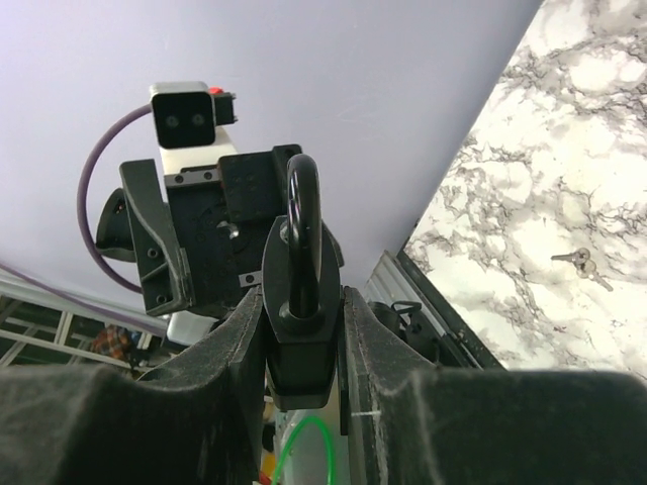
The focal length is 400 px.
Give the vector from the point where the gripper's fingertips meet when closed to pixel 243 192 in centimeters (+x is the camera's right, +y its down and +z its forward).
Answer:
(-5.2, -5.6, 12.6)

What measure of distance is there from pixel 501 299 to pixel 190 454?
19.64 inches

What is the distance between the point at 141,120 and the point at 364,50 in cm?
38.1

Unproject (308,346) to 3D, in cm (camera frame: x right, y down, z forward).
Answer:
(-0.5, 3.0, 11.9)

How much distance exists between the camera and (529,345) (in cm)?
43.6

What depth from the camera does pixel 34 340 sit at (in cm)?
226.8

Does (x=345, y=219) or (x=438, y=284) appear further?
(x=345, y=219)

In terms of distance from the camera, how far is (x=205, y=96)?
27.6cm

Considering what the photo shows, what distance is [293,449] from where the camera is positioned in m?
0.889

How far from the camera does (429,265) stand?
0.667 m

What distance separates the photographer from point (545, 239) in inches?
18.28

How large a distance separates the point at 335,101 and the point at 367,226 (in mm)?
247

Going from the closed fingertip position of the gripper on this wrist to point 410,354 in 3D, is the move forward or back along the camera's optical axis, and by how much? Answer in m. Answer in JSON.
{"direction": "back", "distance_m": 0.065}

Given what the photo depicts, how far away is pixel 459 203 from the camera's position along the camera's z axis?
646mm

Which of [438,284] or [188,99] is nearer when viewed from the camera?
[188,99]

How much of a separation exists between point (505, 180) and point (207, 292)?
471mm

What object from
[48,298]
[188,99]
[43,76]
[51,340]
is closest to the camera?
[188,99]

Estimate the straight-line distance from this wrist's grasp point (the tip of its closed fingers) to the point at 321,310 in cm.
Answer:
3.0

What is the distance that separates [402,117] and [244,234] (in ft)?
1.729

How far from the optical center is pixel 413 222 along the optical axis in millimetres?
803

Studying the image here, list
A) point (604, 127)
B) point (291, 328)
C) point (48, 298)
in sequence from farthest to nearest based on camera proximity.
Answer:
point (48, 298) → point (604, 127) → point (291, 328)

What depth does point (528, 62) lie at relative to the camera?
0.606 meters

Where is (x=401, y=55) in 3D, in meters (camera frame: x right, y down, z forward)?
(0.128, -0.323, 0.668)

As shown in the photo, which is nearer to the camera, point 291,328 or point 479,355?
point 291,328

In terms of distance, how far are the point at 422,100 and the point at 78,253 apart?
67.0 centimetres

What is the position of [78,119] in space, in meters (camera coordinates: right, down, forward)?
(-0.388, -0.197, 0.613)

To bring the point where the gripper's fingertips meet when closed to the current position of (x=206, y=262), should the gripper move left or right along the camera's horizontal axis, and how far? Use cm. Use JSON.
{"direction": "left", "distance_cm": 7.3}
